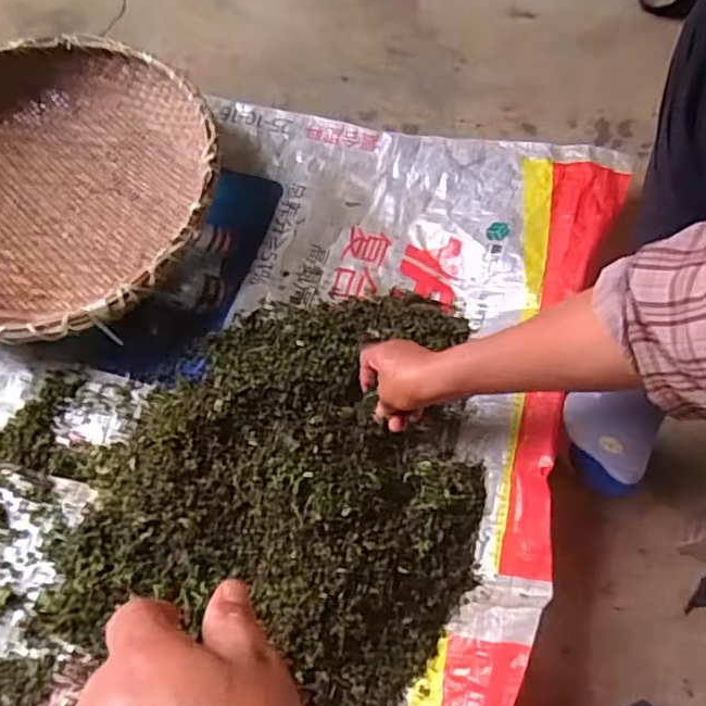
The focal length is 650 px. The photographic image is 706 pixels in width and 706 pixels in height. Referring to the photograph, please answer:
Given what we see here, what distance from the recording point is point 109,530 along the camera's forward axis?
0.668 m

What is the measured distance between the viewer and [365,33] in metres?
1.039

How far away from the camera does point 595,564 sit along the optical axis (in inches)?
26.97

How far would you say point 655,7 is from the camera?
1014mm

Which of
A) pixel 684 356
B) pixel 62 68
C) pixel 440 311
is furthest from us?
pixel 62 68

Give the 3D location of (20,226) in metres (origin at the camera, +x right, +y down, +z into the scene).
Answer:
(-0.445, -0.169, 0.881)

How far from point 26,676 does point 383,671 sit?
1.160 feet

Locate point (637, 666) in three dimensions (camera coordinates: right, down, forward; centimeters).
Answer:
(28.7, 31.6, 63.9)

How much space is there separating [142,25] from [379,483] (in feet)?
2.531

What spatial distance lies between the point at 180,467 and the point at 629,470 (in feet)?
1.483

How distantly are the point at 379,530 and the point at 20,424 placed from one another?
42.5 centimetres

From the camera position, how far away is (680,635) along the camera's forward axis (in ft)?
2.084

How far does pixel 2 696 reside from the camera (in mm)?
633

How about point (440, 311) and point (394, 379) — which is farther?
point (440, 311)

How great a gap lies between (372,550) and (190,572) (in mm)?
183

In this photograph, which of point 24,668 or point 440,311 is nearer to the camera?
point 24,668

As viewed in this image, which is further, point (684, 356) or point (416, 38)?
point (416, 38)

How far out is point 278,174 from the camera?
909mm

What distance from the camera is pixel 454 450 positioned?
0.724m

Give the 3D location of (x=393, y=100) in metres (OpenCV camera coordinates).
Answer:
(0.062, -0.373, 0.962)

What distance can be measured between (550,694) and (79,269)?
0.738 m

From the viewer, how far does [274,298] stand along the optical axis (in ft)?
2.658

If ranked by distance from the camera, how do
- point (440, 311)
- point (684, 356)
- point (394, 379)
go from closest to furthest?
point (684, 356) < point (394, 379) < point (440, 311)
